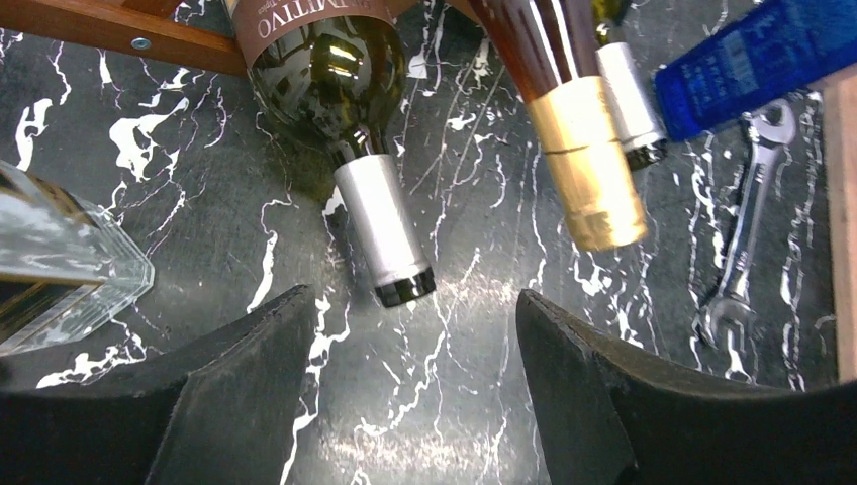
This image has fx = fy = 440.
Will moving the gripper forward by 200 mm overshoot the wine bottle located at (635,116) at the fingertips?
yes
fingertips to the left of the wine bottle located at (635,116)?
yes
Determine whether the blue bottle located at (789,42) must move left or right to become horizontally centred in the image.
left
